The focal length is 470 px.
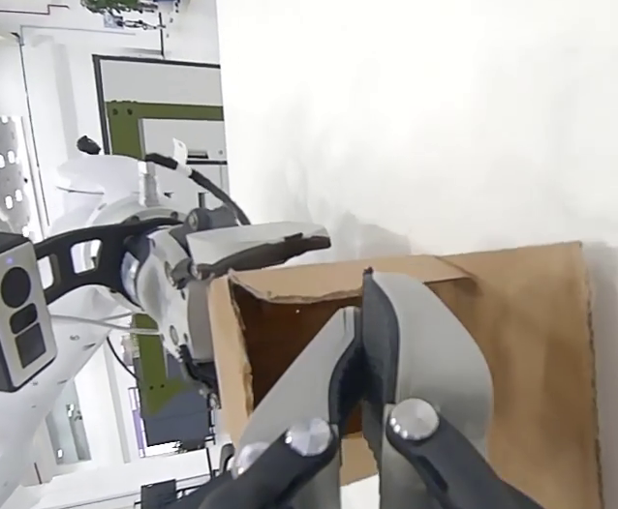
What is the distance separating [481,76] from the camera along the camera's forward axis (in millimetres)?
140

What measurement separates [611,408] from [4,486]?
0.531 m

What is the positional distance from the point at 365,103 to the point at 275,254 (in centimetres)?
8.6

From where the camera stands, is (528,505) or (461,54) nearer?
(528,505)

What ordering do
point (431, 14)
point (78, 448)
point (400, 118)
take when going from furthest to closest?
point (78, 448), point (400, 118), point (431, 14)

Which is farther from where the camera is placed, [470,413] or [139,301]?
[139,301]

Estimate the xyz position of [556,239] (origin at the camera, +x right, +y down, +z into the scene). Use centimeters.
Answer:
(6.5, -0.5, 11.5)

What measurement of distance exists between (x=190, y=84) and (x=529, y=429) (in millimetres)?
1591

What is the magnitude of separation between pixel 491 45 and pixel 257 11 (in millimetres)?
325

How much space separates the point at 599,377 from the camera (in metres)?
0.103

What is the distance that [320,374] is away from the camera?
9.9 cm

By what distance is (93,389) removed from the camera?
5.834 m

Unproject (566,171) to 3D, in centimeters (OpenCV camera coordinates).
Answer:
(6.4, -2.2, 11.0)

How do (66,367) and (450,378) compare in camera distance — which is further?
(66,367)

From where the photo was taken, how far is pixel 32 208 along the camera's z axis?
6723 millimetres

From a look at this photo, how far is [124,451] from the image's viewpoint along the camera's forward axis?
5.921m

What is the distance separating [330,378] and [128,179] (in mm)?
271

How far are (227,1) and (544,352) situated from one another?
1.753ft

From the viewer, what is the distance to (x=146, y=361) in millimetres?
1068

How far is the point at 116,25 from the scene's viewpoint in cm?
605.1

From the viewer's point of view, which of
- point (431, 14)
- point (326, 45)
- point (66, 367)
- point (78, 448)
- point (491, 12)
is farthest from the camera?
point (78, 448)

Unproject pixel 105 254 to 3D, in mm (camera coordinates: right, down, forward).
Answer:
(-121, 0, 291)

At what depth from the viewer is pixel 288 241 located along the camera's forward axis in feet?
0.681
